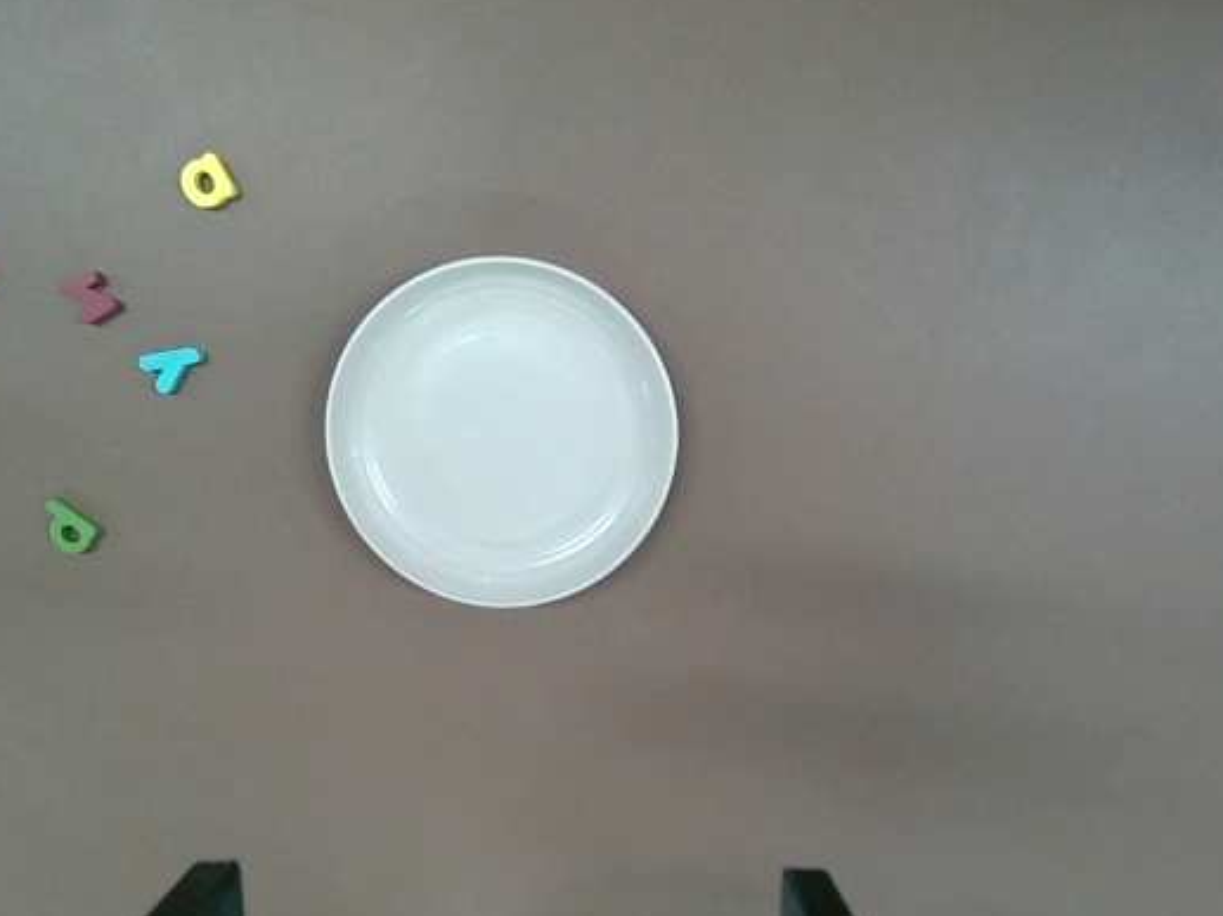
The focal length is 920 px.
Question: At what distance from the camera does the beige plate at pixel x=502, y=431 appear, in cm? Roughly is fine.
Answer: 54cm

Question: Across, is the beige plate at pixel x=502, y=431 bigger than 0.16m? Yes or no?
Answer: yes

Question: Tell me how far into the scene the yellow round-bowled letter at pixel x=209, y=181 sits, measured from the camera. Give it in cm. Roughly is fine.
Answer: 50cm

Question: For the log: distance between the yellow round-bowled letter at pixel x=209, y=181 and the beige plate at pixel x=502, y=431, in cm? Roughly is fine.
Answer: 21cm

